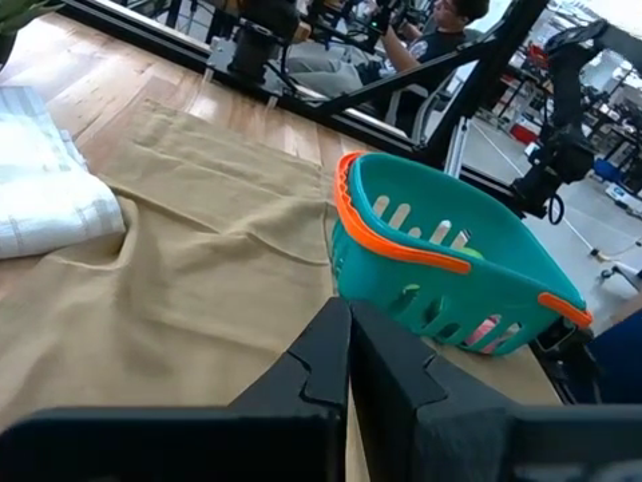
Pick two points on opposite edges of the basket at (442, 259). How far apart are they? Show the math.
Actual size ≈ 20.1 cm
Edges: (337, 207), (556, 316)
Apparent size = √((556 − 337)² + (316 − 207)²) = 245 px
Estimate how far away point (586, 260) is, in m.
3.97
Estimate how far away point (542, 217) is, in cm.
90.8
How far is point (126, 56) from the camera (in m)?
0.61
